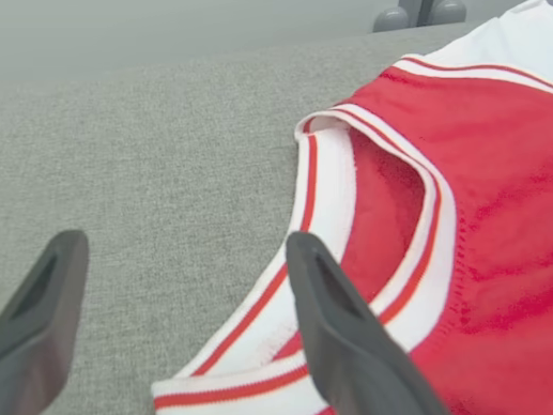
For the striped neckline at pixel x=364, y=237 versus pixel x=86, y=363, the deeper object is the striped neckline at pixel x=364, y=237.
